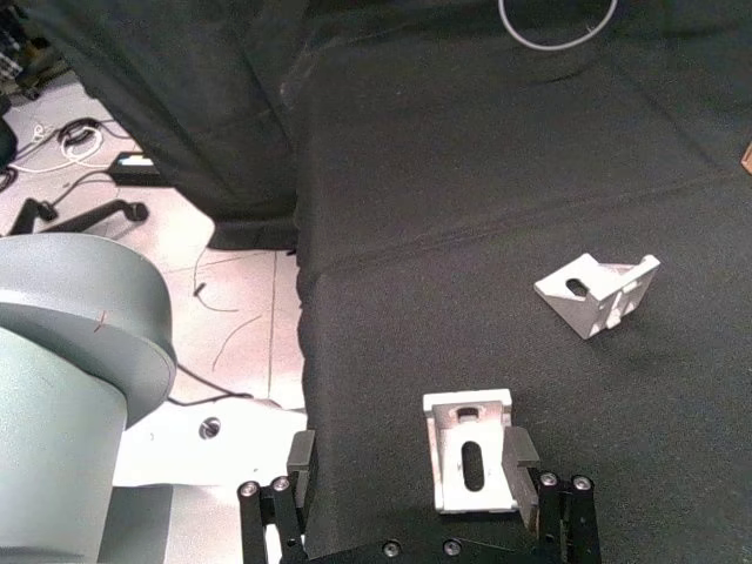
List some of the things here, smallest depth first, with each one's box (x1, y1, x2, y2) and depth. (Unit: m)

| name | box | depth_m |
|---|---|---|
| silver metal bracket | [423, 389, 537, 513] | 0.198 |
| silver metal bracket | [535, 254, 660, 338] | 0.201 |
| black power adapter | [106, 152, 169, 187] | 1.564 |
| white cable | [11, 126, 107, 174] | 1.773 |

